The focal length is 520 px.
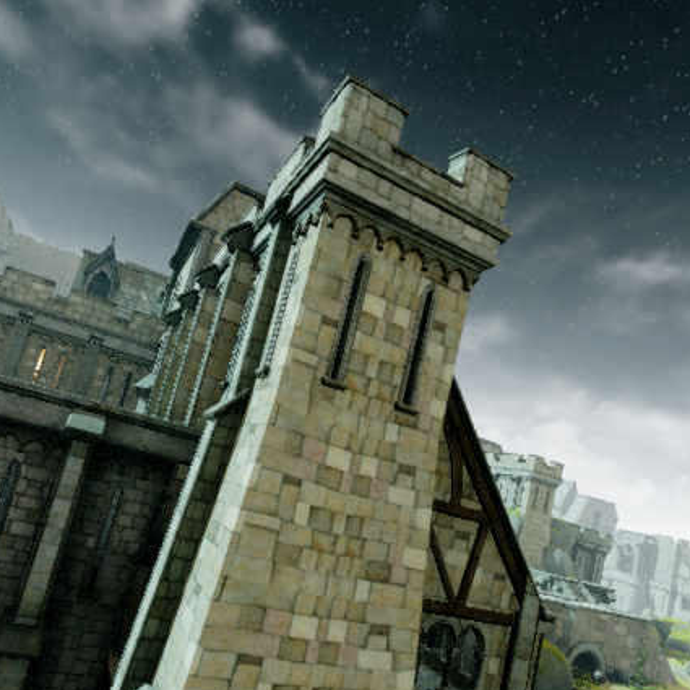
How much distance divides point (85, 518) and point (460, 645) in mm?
11342

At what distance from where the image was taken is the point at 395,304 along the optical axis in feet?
33.5

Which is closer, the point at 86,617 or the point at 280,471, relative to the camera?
the point at 280,471

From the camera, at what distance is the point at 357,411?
31.1 ft

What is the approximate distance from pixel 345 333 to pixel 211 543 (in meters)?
4.47

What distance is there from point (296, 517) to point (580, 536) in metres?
58.7

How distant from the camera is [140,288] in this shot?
151 feet

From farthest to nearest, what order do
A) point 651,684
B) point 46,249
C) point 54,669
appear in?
point 46,249
point 651,684
point 54,669

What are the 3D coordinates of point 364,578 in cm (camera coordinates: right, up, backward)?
(35, -416, -881)

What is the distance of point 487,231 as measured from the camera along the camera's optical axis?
11.1 m

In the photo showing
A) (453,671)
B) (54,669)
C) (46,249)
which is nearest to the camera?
(54,669)

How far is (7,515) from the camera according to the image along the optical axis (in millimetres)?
10102

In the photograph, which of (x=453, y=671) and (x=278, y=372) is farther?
(x=453, y=671)

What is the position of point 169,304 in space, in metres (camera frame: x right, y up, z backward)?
(-10.30, 2.28, -30.31)

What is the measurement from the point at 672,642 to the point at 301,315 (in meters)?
65.7

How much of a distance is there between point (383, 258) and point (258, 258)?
4.07 m

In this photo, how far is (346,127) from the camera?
994 centimetres

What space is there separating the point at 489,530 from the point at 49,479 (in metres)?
10.7

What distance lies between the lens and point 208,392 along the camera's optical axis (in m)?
12.4

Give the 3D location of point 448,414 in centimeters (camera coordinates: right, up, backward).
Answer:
(257, -179, -1305)

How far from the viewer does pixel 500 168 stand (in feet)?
37.8

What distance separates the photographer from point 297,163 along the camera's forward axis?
39.0 ft
